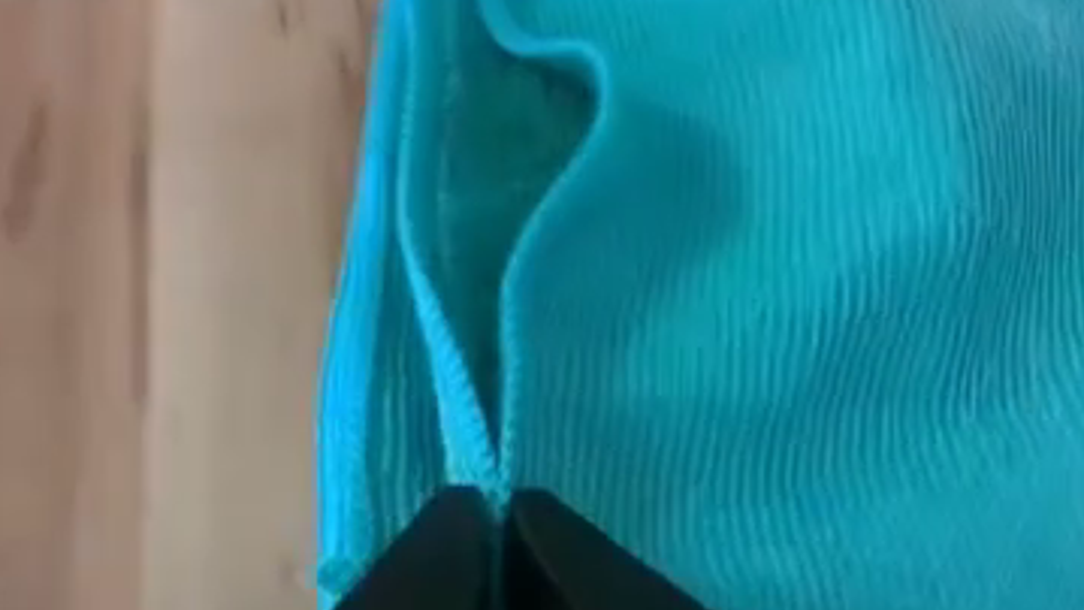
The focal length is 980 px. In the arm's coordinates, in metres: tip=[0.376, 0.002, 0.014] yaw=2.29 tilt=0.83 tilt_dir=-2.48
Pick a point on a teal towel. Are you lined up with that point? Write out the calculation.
Teal towel: pixel (846, 279)
Going straight down, the gripper lands at: (484, 600)
Gap right in the picture ~ 0.055 m
Gap up in the picture ~ 0.046 m
Picture right, in the arm's axes = (cos(yaw), sin(yaw)) = (cos(2.29), sin(2.29)) = (-0.659, 0.752)
Picture up, in the arm's axes = (-sin(yaw), cos(yaw)) = (-0.752, -0.659)
Move = gap right * picture right + gap up * picture up = 0.055 * (-0.659, 0.752) + 0.046 * (-0.752, -0.659) = (-0.071, 0.011) m
Goal = tip + move = (0.376, 0.002) + (-0.071, 0.011) = (0.305, 0.013) m
Distance to move = sqrt((-0.071)**2 + 0.011**2) = 0.072 m
Lined up (within 0.02 m)? 0.072 >= 0.02, so no
